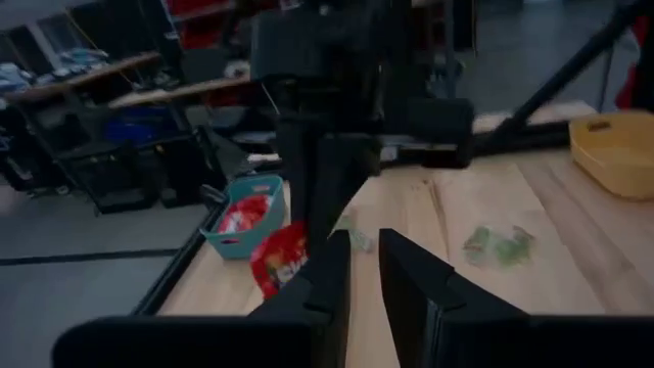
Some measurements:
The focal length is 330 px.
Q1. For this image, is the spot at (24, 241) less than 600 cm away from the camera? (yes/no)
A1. Yes.

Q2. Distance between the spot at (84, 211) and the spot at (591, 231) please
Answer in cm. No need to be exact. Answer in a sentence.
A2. A straight line from the spot at (84, 211) to the spot at (591, 231) would be 344 cm long.

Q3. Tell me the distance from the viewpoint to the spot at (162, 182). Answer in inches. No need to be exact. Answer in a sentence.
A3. The range from the camera to the spot at (162, 182) is 98 in.

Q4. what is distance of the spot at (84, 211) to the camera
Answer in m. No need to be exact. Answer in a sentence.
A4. The z-distance from the camera to the spot at (84, 211) is 2.83 m.

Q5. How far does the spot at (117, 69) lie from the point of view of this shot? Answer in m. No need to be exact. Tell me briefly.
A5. The spot at (117, 69) is at a depth of 3.09 m.

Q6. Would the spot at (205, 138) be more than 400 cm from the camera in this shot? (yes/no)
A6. No.

